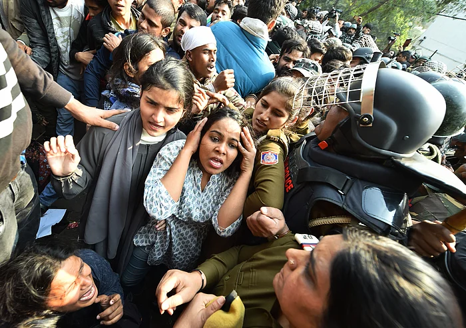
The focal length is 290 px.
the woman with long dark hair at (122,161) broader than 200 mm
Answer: yes
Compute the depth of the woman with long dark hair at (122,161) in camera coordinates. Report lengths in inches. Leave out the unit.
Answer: 46.5
